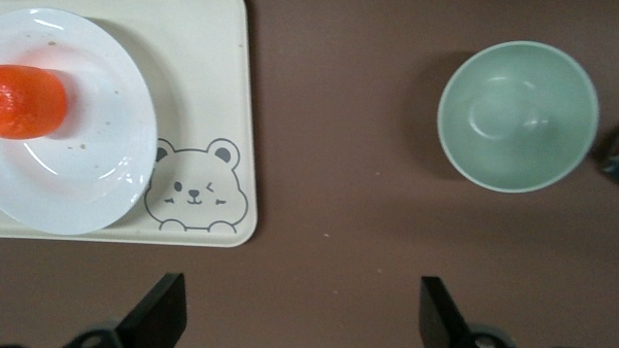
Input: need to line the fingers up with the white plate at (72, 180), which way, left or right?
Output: left
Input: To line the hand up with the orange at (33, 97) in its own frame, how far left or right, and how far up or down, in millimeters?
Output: left by 273; up by 76
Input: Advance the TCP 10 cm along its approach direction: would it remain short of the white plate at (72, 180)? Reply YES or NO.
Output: YES
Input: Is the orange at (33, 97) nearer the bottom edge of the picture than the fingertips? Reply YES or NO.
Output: NO
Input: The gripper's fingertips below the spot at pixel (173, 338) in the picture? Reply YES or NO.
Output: NO
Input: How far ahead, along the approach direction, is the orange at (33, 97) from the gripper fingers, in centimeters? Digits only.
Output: 22.7
